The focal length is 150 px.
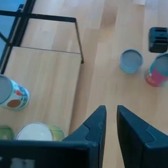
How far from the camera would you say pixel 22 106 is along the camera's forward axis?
37.8cm

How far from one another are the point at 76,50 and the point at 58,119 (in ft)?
0.73

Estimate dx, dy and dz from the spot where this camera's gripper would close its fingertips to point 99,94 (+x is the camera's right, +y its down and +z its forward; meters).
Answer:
(0.026, 0.010, 0.319)

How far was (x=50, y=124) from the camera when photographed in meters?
0.37

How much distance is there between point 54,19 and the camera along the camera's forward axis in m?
0.30

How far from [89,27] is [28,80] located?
0.26 meters

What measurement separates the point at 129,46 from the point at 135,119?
431 millimetres

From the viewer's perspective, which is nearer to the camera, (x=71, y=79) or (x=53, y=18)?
(x=53, y=18)

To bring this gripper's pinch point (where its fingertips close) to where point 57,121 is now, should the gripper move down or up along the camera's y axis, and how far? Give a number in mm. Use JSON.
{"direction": "down", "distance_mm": 71}

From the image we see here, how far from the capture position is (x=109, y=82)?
43.6 centimetres

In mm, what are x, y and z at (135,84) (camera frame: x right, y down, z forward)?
(149, 2, 428)

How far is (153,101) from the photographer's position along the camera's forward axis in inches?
16.08

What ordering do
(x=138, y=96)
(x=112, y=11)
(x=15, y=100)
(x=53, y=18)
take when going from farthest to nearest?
(x=112, y=11) > (x=138, y=96) > (x=15, y=100) > (x=53, y=18)

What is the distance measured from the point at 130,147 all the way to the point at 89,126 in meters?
0.02

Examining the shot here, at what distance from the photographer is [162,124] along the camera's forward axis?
38.7cm

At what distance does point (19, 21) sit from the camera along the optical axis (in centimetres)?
51.1

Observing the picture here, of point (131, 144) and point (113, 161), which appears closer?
point (131, 144)

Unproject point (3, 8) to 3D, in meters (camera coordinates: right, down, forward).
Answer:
(-0.828, -0.775, 1.624)

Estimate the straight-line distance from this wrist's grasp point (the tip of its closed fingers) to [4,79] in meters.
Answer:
0.29

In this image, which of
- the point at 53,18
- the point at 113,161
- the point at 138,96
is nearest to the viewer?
the point at 53,18

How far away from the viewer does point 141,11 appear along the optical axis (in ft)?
1.67

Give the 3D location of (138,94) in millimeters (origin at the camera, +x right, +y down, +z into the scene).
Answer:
(155, 30, 418)

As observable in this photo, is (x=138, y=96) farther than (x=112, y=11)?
No

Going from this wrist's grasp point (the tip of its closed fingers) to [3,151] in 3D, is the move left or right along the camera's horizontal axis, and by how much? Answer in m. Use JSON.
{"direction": "left", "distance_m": 0.039}

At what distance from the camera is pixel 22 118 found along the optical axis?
1.240 ft

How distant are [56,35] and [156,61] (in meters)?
0.32

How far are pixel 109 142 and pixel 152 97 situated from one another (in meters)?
0.17
